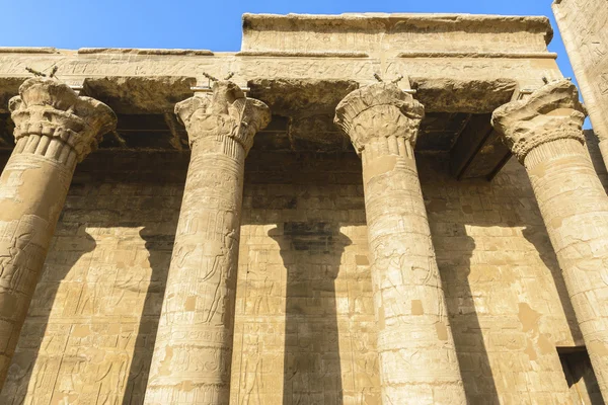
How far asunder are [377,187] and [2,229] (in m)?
5.56

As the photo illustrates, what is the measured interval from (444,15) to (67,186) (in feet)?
26.4

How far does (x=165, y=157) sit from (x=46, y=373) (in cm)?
549

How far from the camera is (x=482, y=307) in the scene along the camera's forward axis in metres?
8.99

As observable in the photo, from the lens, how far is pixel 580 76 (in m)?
9.00

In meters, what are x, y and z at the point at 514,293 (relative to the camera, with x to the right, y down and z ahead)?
(4.63, 2.00, 9.17)

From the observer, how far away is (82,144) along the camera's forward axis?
24.4 feet

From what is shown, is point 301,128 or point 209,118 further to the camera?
point 301,128

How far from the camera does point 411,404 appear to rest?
4801 millimetres

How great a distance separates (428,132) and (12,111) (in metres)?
8.78

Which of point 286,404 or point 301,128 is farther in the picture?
point 301,128

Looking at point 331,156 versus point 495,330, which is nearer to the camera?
point 495,330

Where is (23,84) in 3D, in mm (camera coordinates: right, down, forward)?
(-4879, -2056, 7250)

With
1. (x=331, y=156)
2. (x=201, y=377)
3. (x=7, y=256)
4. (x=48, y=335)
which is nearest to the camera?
(x=201, y=377)

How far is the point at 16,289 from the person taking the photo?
19.0 ft

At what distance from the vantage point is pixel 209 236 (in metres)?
5.90

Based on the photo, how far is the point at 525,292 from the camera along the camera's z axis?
30.1 feet

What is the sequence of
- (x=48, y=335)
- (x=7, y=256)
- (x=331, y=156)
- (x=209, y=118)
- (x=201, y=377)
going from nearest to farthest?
(x=201, y=377) → (x=7, y=256) → (x=209, y=118) → (x=48, y=335) → (x=331, y=156)

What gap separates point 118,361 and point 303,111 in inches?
245

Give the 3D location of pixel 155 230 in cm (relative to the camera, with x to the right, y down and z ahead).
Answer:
(-353, 66, 991)

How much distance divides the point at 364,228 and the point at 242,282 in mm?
3141

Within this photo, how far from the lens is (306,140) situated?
10477mm

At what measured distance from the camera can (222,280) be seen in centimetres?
562
